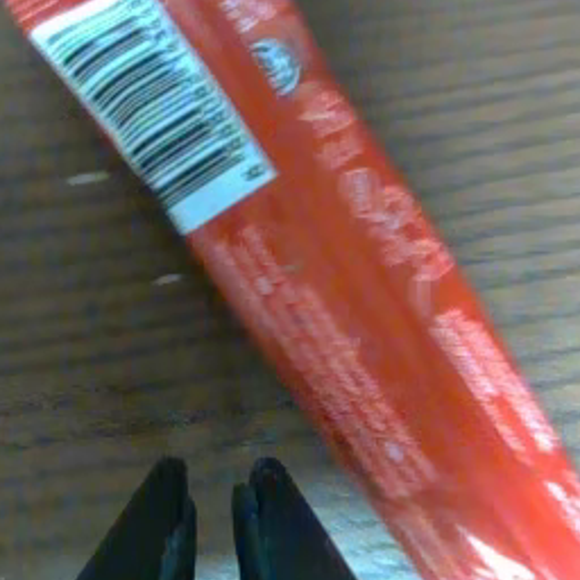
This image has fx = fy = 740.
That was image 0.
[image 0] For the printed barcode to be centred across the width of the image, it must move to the right.
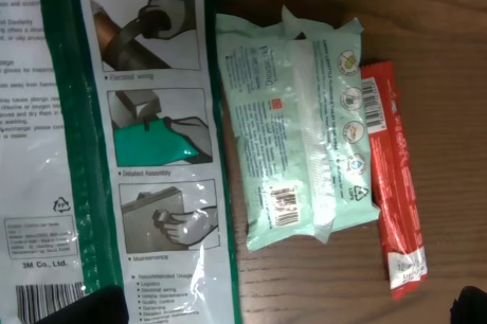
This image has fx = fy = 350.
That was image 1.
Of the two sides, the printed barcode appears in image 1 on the right.
